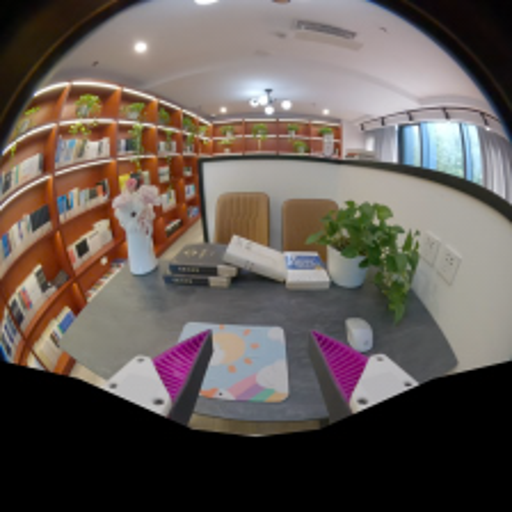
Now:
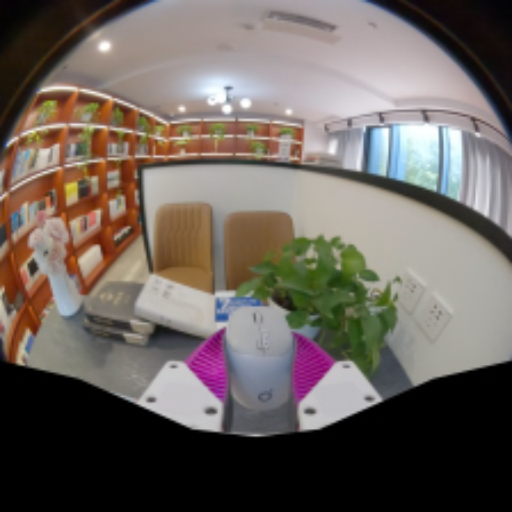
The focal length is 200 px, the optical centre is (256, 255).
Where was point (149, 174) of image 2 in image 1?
[208, 167]
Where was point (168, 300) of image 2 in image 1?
[250, 251]
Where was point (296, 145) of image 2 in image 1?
[335, 143]
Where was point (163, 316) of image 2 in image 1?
[248, 261]
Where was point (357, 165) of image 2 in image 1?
[394, 160]
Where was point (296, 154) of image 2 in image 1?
[336, 151]
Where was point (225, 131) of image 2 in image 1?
[267, 131]
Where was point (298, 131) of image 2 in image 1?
[336, 130]
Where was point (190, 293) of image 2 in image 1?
[265, 250]
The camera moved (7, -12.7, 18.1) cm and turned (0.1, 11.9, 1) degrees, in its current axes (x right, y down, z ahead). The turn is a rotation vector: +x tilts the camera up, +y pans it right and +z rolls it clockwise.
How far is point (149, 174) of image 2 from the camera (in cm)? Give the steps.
Same point in image 1: (208, 167)
Lens distortion: too large to triangulate
Depth by eye ≈ 120.1 cm
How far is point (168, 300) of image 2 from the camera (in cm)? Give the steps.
Same point in image 1: (250, 251)
Lens distortion: too large to triangulate
Depth by eye ≈ 47.7 cm
